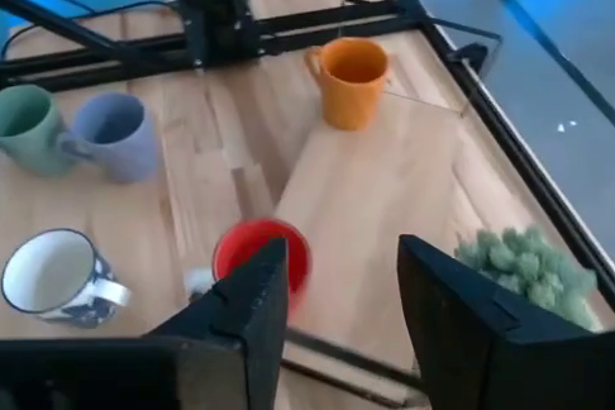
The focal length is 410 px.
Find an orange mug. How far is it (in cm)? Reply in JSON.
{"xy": [348, 63], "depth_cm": 55.6}
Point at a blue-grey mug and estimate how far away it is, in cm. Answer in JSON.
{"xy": [106, 132], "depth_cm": 53.4}
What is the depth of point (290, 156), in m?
0.60
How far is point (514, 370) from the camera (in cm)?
5.6
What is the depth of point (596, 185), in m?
1.62
